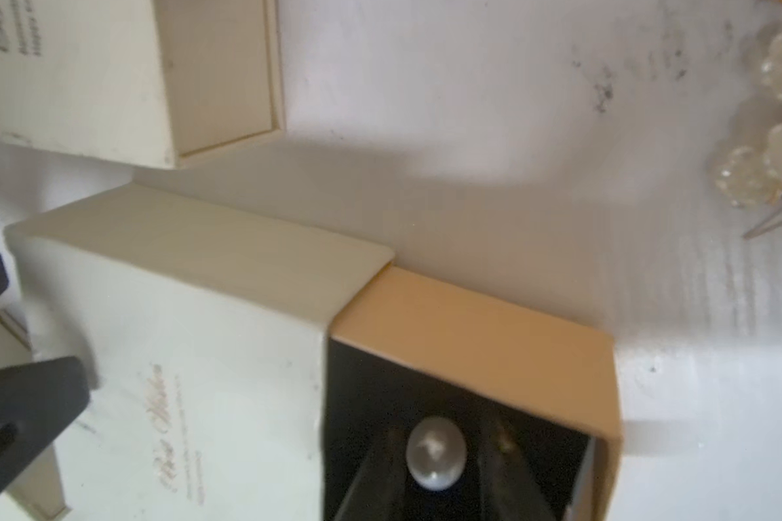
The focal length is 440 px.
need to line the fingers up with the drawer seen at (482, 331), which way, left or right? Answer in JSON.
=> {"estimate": "right"}
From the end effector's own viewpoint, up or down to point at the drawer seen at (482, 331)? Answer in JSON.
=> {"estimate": "up"}
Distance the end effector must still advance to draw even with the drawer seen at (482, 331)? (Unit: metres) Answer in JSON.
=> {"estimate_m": 0.014}
